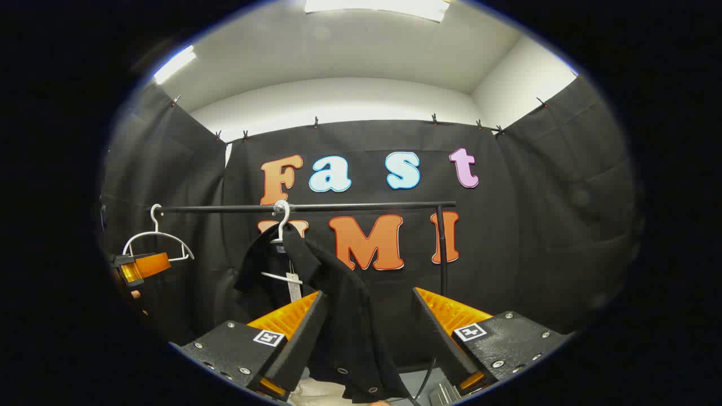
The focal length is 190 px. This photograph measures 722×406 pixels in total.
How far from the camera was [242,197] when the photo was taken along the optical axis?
3.300ft

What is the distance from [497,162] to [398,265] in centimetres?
118.0

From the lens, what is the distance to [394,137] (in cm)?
115.1

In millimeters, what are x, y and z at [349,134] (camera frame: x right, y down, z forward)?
(-89, -580, 1164)

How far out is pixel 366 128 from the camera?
3.874 feet

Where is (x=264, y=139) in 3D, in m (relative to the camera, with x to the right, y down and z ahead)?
(-0.760, -0.599, 1.156)

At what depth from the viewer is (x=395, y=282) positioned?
0.868 metres

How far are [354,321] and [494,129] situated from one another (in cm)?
192.3

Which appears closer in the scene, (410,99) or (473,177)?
(473,177)

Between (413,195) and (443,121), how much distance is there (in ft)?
2.954

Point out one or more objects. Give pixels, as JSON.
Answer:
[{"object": "empty hanger", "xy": [157, 237]}]

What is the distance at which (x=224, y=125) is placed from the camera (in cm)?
153.2

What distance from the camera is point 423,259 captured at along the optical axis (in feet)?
2.943

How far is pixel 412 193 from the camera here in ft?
3.338

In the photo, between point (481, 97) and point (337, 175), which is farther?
point (481, 97)

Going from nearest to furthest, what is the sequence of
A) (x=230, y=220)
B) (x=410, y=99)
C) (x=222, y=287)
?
(x=222, y=287) < (x=230, y=220) < (x=410, y=99)

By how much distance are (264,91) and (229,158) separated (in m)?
1.517

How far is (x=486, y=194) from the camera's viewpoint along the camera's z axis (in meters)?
1.011
